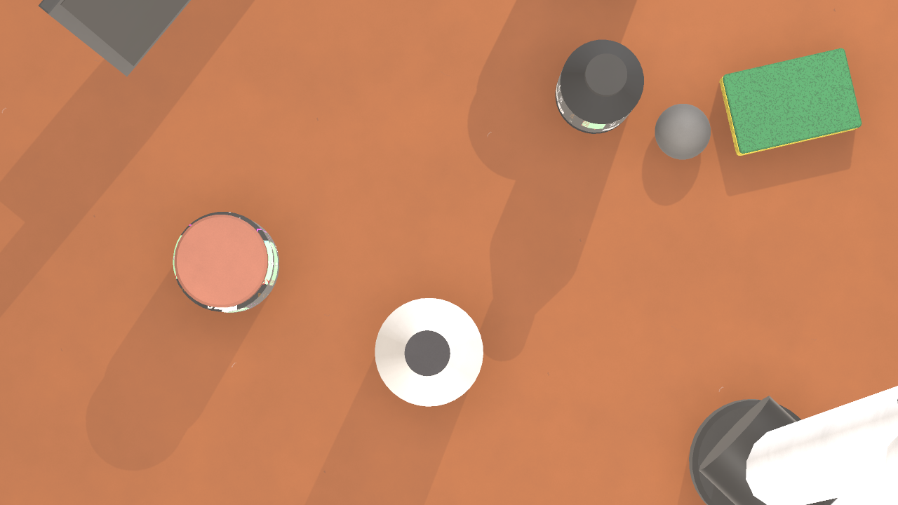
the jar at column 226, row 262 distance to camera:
1.87 m
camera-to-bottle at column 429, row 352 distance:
1.66 m
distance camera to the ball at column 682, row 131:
1.93 m
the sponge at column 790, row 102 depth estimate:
1.94 m
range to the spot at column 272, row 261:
1.89 m
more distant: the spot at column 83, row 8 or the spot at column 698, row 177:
the spot at column 698, row 177
